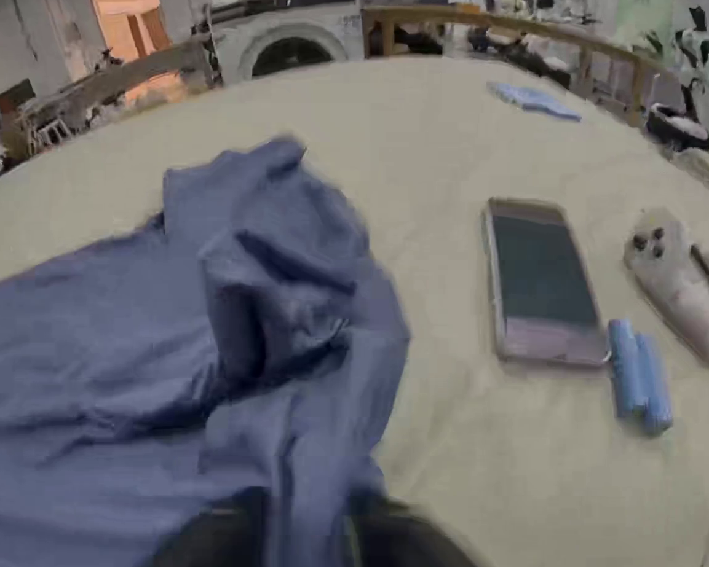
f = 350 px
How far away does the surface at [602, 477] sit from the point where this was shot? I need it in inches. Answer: 5.7
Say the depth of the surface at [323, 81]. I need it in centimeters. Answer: 72.5
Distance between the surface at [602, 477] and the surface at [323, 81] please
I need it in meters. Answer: 0.835
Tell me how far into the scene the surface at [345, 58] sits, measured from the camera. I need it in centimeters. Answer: 131.8
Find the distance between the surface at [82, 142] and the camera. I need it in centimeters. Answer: 75.6
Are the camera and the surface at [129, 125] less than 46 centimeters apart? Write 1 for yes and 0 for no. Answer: 0
